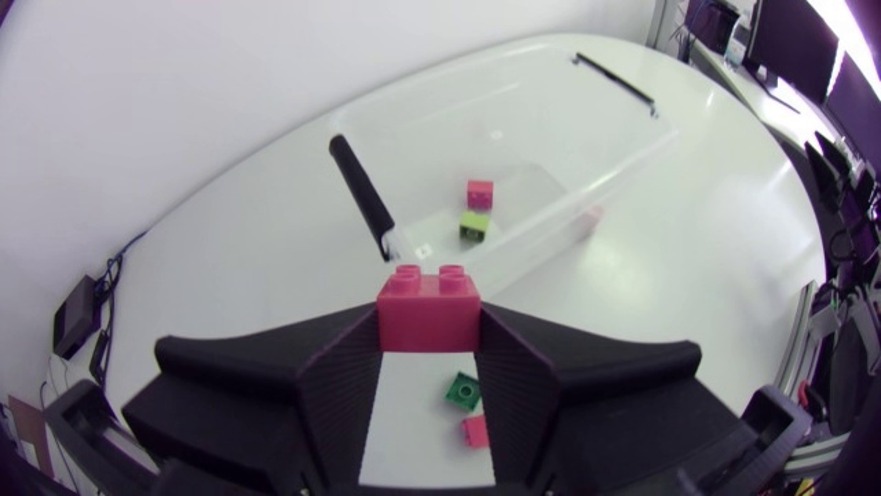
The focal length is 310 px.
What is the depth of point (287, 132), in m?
0.56
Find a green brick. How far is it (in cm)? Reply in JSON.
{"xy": [463, 393], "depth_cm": 26.5}
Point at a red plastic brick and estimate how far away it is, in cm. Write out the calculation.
Position in the image: (427, 303)
Opposite edges: (377, 308), (479, 308)
Size in pixels = 479 - 377 = 102 px
True size ≈ 3.1 cm
Distance from the camera = focal length * true size / size in pixels = 310 * 3.1 / 102 = 9.4 cm
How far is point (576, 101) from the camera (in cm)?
32.8
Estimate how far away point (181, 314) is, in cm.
35.1
